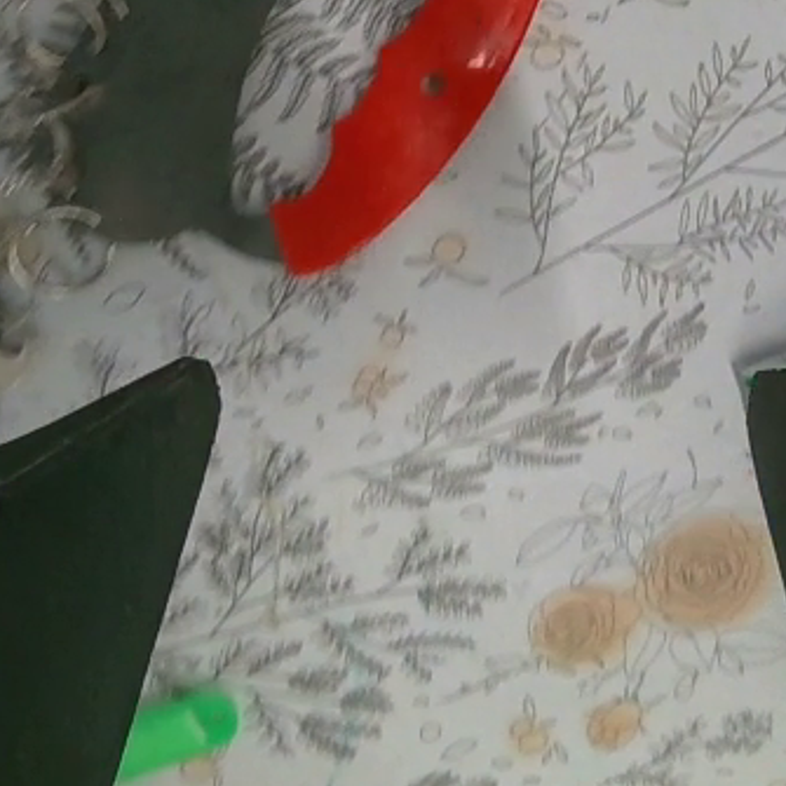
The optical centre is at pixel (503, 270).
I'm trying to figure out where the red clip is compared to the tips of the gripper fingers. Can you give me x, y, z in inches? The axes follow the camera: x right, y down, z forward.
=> [-0.4, -2.6, 2.9]
